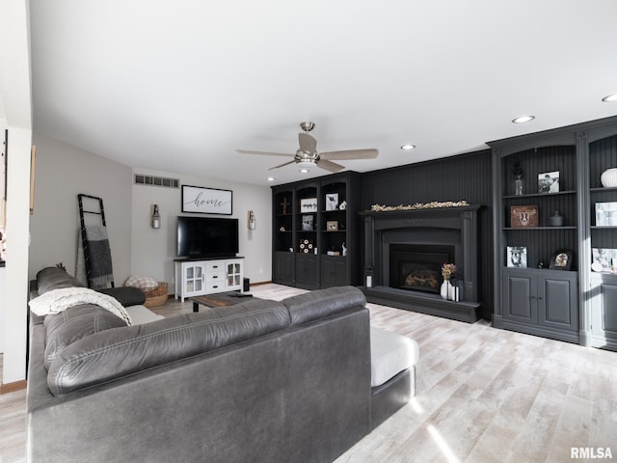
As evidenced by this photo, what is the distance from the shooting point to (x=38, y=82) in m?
2.33

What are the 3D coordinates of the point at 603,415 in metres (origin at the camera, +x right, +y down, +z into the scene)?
(1.99, 1.24, 2.06)

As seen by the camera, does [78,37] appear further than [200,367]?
Yes

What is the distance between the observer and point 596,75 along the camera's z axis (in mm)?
2273

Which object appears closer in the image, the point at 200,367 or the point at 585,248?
the point at 200,367

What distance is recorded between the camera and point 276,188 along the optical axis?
288 inches

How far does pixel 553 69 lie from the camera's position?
7.19 feet

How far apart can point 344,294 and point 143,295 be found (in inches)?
119

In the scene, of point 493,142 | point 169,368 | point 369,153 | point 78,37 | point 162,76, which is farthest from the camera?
point 493,142

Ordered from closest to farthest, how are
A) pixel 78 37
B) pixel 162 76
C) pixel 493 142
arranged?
pixel 78 37 → pixel 162 76 → pixel 493 142

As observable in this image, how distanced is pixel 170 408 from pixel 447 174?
4.88 metres

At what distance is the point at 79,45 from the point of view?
188 centimetres

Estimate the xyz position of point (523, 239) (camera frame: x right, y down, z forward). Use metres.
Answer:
(2.84, 0.11, 4.03)

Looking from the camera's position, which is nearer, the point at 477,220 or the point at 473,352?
the point at 473,352

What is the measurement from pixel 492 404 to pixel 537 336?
2012mm

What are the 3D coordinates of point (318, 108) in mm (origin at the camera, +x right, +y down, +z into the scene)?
(94, -1136, 2822)

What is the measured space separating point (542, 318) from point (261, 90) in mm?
3997

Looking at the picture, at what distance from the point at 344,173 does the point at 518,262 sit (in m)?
3.14

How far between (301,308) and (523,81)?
2.43 meters

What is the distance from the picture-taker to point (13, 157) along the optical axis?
242 cm

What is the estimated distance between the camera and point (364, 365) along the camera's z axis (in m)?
1.81

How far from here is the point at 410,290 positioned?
5.20m

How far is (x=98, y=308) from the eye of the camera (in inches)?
59.5
